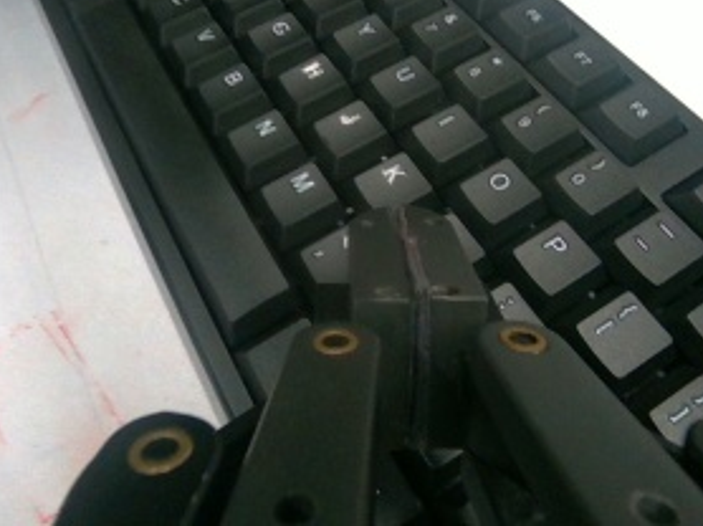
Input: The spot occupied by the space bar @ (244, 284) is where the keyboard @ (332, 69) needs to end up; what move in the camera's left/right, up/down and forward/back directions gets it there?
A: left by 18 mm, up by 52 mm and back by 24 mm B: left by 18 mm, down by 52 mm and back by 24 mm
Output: B
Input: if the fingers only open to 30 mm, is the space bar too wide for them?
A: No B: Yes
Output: A
